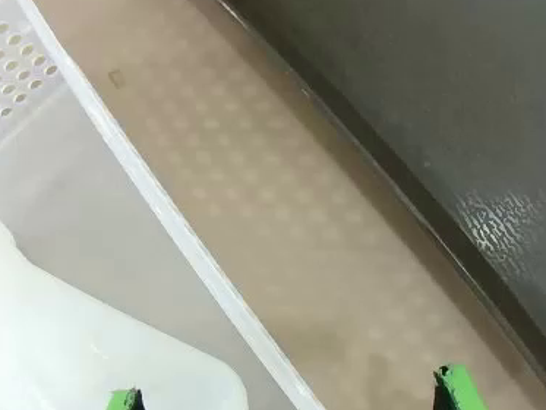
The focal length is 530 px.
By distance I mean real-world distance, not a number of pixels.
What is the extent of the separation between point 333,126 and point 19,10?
0.164m

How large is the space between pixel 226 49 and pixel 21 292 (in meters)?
0.162

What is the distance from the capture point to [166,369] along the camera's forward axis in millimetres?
230

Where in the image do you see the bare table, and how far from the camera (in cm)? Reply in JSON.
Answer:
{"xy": [237, 133], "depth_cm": 26.7}

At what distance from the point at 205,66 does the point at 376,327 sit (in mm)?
160

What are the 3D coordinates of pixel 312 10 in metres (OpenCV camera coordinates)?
(0.021, -0.103, 0.269)

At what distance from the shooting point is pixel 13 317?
8.89 inches

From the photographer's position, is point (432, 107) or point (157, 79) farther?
point (157, 79)

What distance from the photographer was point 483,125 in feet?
0.806

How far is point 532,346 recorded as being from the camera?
213 mm

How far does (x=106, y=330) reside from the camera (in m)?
0.234

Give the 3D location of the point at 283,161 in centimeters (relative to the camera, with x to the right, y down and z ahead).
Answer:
(0.5, -2.1, 26.1)

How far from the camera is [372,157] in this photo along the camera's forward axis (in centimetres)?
23.6

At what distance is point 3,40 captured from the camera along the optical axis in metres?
0.233

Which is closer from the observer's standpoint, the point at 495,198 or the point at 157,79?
the point at 495,198

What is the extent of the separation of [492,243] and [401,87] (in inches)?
3.45

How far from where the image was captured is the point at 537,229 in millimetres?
233

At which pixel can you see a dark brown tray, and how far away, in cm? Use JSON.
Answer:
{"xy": [486, 75], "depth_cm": 25.0}

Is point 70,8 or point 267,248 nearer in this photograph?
point 267,248
